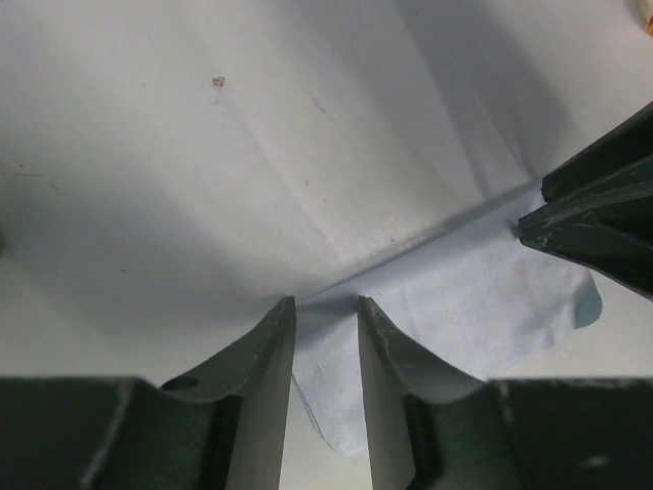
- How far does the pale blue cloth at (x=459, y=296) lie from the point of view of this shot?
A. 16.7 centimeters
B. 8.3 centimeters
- A.
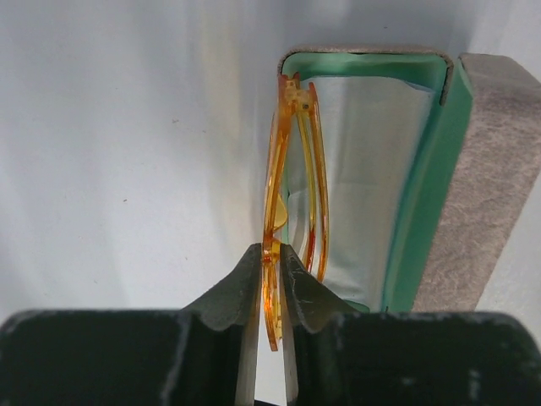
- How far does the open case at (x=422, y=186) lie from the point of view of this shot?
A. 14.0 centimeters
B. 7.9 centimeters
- A.
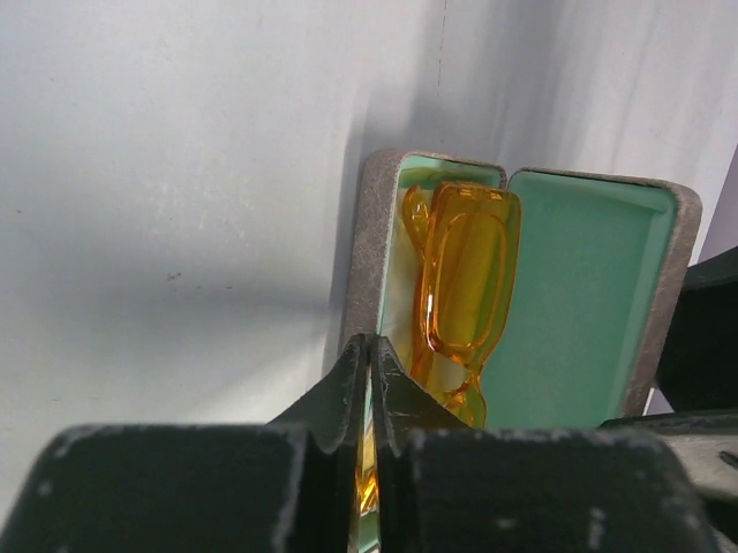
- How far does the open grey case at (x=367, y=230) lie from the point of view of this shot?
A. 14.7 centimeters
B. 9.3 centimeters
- A.
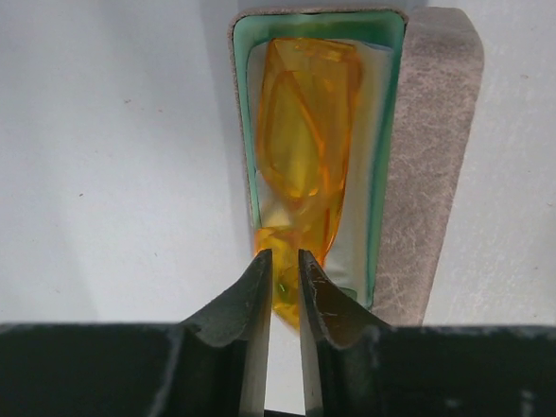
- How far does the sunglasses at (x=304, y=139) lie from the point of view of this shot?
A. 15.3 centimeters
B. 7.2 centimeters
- A.
